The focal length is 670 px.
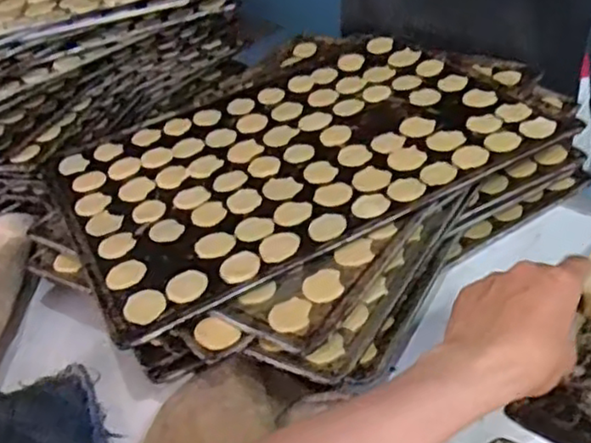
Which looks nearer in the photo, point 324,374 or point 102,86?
point 324,374

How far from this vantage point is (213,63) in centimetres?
95.7

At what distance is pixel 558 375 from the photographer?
415mm

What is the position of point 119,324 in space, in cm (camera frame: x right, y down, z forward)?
(-13.0, 7.6, 50.1)

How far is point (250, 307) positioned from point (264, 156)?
210 mm

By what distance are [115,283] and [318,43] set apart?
472 mm

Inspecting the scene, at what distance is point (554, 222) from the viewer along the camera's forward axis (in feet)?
2.156

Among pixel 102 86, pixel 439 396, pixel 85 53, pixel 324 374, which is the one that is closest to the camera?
pixel 439 396

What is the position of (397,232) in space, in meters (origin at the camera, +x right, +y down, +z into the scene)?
(0.084, 0.009, 0.548)

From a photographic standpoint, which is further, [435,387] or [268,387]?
[268,387]

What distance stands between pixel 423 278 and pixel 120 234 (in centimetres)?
26.7

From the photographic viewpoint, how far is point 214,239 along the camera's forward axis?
1.882 ft

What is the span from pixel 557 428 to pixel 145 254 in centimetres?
34.9

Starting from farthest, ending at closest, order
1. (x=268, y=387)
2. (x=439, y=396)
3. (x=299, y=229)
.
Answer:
(x=299, y=229)
(x=268, y=387)
(x=439, y=396)

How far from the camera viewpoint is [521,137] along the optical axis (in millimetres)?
613

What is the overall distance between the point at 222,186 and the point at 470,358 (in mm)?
323

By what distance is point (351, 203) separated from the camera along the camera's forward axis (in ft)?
1.914

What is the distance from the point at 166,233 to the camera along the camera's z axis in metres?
0.591

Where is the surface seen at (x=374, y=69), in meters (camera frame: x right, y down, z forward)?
(0.091, -0.177, 0.779)

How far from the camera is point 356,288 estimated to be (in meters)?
0.506

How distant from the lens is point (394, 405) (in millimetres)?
360

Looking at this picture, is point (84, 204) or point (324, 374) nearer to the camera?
point (324, 374)

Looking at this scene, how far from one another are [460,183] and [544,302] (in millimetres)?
181
